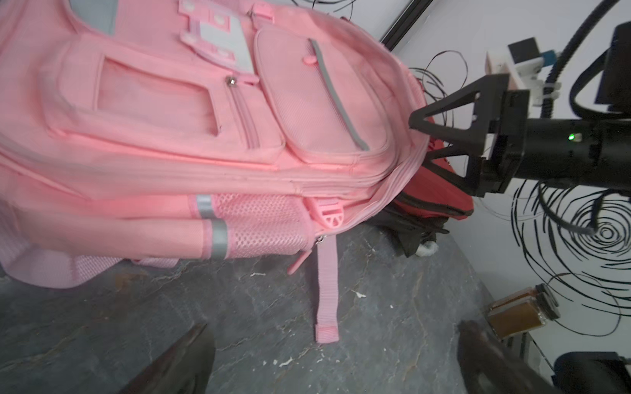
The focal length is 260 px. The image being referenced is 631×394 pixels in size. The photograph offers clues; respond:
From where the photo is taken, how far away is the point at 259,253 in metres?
0.193

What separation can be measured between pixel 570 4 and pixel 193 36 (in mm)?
718

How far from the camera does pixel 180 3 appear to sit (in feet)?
0.969

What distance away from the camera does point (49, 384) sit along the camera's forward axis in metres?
0.151

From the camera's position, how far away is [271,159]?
0.225m

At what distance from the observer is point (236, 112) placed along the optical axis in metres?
0.238

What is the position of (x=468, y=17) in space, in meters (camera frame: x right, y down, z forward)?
(0.390, -0.429, 0.609)

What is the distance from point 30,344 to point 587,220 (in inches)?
29.96

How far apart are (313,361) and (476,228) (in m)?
0.539

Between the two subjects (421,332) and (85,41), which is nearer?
(85,41)

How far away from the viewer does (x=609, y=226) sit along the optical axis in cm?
44.6

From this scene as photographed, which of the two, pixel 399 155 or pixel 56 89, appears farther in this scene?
pixel 399 155

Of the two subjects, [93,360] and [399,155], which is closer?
[93,360]

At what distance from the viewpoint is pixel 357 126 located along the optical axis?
304 mm

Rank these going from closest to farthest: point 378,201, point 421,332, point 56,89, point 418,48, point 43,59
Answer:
point 56,89 → point 43,59 → point 378,201 → point 421,332 → point 418,48

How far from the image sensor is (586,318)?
1.559 feet

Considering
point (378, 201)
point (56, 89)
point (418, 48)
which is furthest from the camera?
point (418, 48)

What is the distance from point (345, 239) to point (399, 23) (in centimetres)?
64.0

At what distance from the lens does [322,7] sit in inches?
23.32

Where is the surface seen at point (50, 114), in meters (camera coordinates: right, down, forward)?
(-0.149, -0.044, 0.156)

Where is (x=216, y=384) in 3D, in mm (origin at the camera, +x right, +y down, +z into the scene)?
(-68, 122, 190)

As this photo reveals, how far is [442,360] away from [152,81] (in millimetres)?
441

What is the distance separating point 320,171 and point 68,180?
0.169 meters
